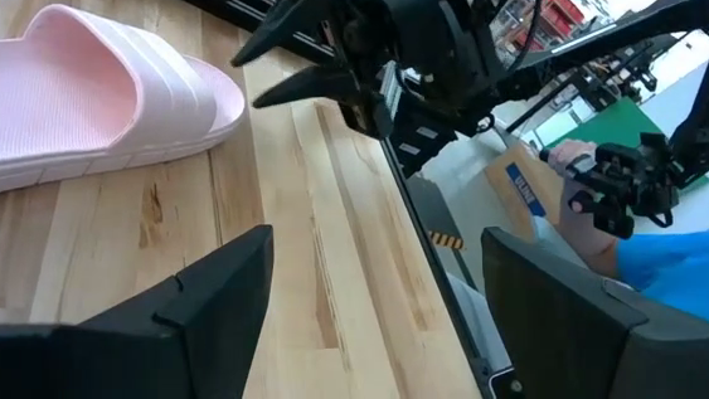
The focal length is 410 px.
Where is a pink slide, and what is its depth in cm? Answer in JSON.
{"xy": [76, 101], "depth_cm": 24.0}
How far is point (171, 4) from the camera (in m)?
0.428
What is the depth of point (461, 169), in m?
3.289
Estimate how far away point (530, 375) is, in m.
0.082
